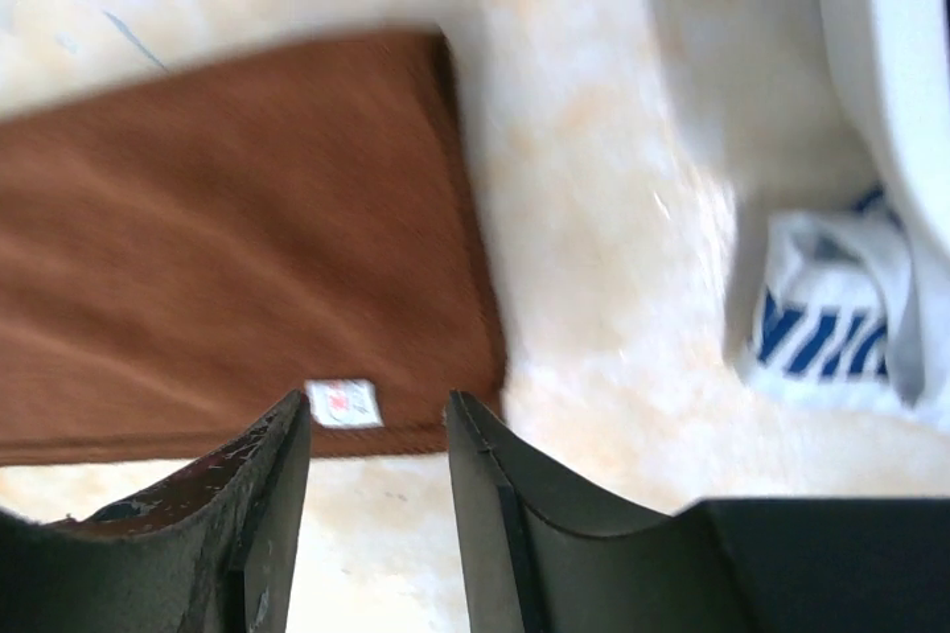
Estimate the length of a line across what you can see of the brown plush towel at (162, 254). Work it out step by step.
True size ≈ 15.5 cm
Edges: (155, 82), (172, 457)
Size in the image = √((172 - 155)² + (457 - 82)²) = 375 px
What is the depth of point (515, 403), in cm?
20.5
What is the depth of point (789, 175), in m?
0.16
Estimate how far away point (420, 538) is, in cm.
23.6
